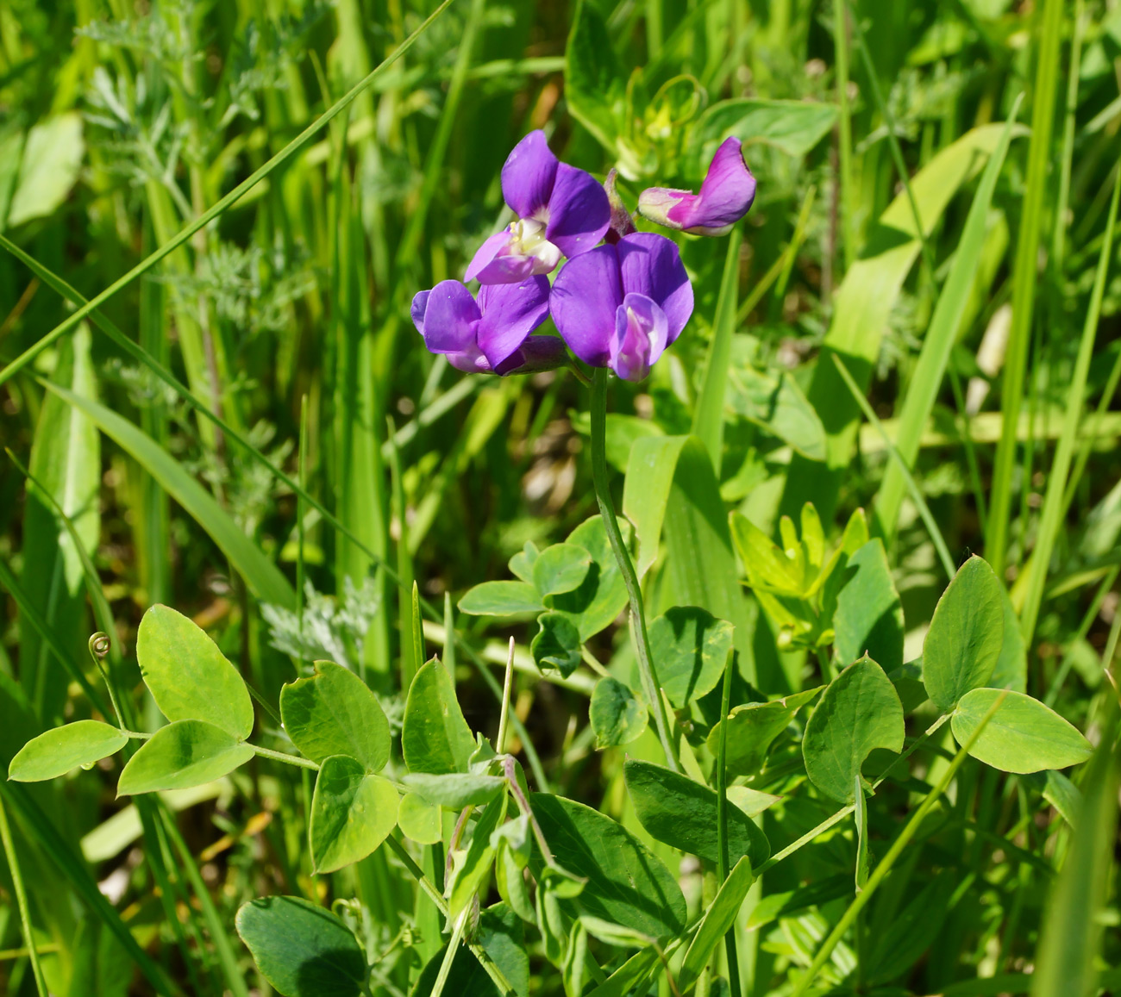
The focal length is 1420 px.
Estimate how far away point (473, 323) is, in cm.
22.1
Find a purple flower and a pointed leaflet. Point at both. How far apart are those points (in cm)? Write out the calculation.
Purple flower: pixel (541, 215), depth ≈ 22.9 cm
Pointed leaflet: pixel (964, 635), depth ≈ 23.0 cm
Gap in the image plane ≈ 9.6 cm
Depth gap = 23.0 - 22.9 = 0.1 cm
Straight-line distance = √(gap in the image plane² + depth gap²) = √(9.6² + 0.1²) = 9.6 cm
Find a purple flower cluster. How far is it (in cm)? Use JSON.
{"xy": [594, 279], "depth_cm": 21.7}
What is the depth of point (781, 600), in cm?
27.8
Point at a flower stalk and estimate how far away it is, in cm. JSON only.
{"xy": [626, 563], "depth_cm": 21.7}
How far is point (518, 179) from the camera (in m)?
0.225
